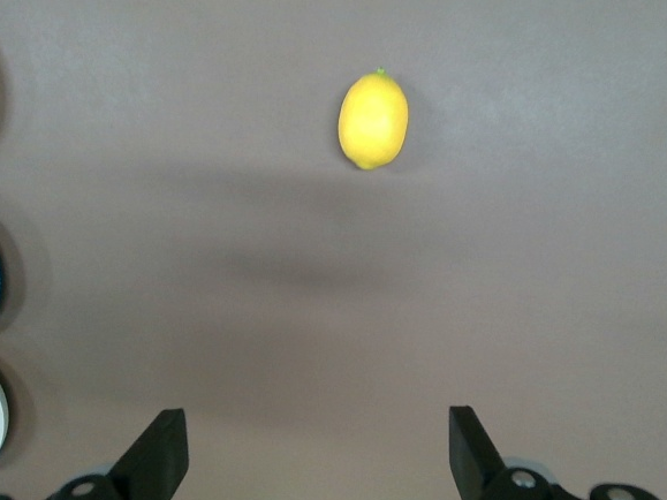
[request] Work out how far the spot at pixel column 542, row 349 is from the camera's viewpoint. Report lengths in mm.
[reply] approx. 467 millimetres
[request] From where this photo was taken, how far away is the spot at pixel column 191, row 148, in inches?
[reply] approx. 19.0 inches
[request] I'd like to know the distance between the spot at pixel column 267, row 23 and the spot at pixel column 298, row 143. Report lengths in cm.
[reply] approx. 11.9 centimetres
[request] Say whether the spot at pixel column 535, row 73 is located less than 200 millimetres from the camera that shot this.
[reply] no
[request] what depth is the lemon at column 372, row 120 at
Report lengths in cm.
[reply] approx. 39.2 centimetres
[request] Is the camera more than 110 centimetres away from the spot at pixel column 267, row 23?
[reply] no
